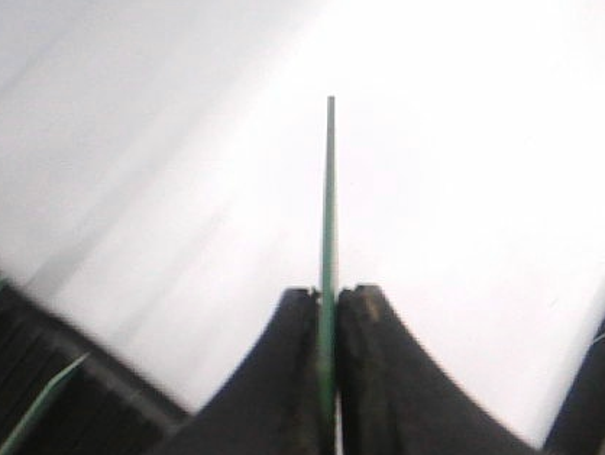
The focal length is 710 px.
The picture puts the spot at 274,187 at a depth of 13 inches.
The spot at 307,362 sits 4 inches from the camera.
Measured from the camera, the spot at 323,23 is 15 inches away.
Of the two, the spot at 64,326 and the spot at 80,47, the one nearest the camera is the spot at 64,326.
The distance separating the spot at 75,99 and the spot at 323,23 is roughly 5 inches.
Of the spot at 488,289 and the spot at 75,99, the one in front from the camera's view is the spot at 488,289.
